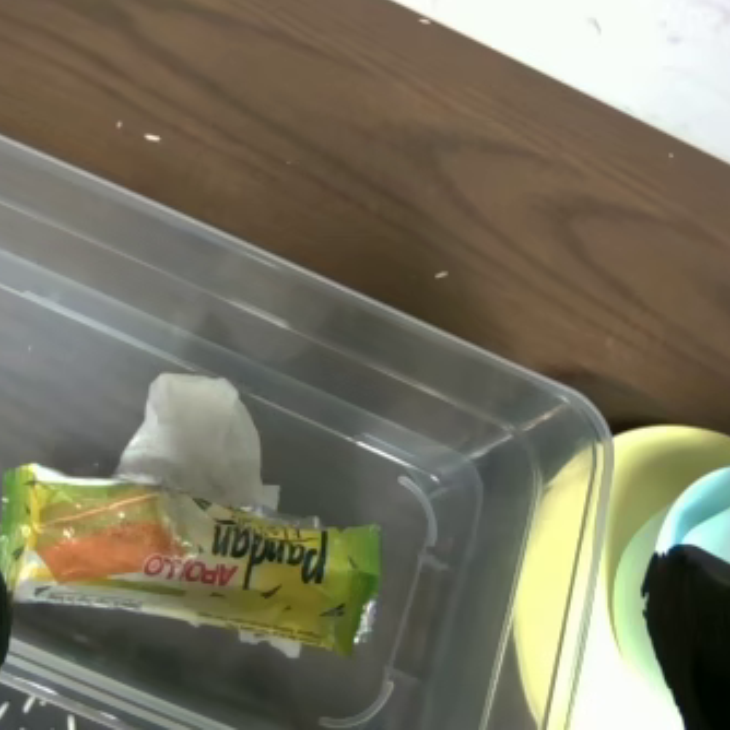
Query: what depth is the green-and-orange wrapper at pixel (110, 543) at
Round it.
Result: Around 24 cm.
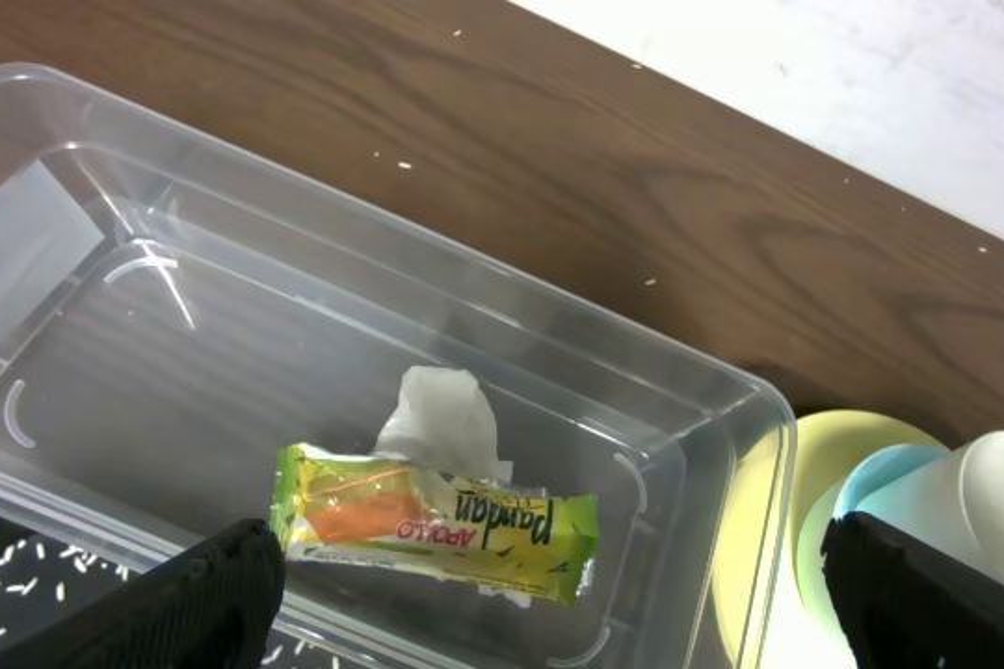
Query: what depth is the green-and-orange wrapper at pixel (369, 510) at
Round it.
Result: Around 24 cm.
